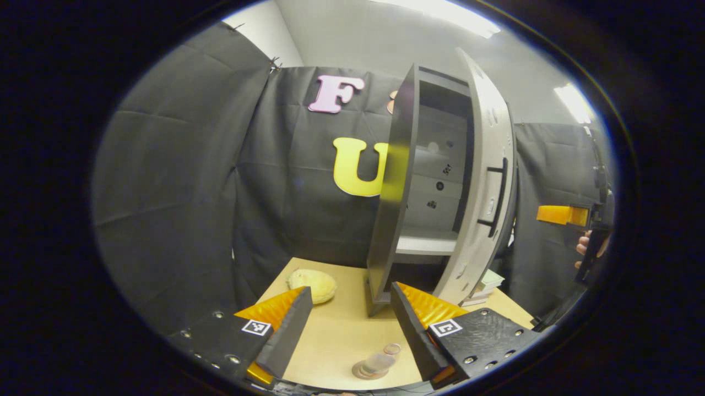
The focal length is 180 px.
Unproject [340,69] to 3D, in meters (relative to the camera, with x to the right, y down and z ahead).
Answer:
(-0.072, -1.000, 0.867)

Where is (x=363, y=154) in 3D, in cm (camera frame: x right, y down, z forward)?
(6.6, -27.7, 90.0)

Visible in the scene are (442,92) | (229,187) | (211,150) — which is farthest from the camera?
(229,187)

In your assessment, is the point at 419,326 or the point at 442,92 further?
the point at 442,92

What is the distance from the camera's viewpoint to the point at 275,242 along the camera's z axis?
0.915 metres

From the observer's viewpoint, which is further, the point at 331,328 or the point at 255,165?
the point at 255,165

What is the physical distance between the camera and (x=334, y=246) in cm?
93.0

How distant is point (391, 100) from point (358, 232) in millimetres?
914

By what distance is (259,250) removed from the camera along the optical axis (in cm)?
89.7

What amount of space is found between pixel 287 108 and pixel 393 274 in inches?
44.65

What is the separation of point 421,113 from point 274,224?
1.010 meters

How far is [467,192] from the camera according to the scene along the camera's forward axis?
0.689m

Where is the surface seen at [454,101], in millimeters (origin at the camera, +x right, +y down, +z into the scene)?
(402, -439, 494)

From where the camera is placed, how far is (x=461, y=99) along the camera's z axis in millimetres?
446

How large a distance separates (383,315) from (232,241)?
90.5cm

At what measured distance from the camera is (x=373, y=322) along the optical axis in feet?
1.664

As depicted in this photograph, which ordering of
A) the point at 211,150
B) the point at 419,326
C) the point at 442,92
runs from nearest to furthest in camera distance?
the point at 419,326, the point at 442,92, the point at 211,150

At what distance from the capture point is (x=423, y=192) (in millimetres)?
749

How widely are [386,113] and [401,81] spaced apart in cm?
36.4

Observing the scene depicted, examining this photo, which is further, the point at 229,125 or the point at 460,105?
the point at 229,125

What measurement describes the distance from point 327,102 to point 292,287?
3.593ft

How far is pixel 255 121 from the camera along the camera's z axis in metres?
0.820

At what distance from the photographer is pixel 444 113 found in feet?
2.288
